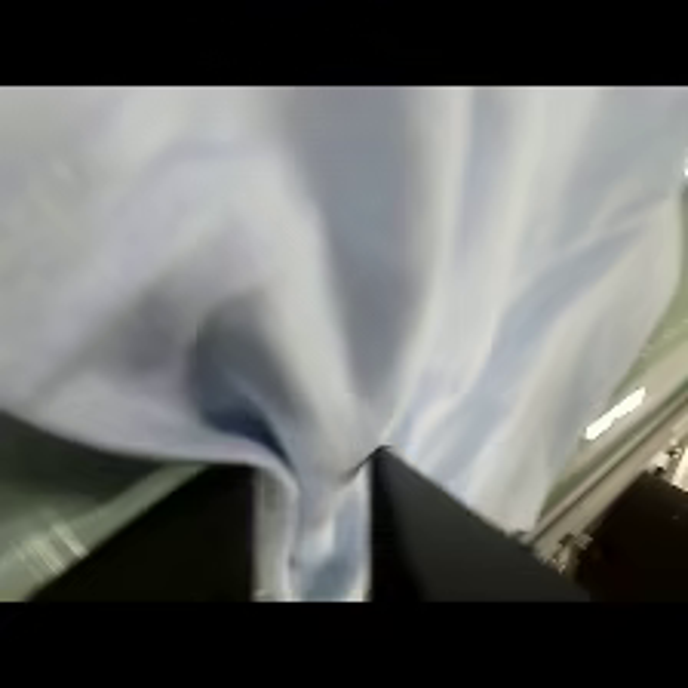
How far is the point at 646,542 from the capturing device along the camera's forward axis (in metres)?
0.490
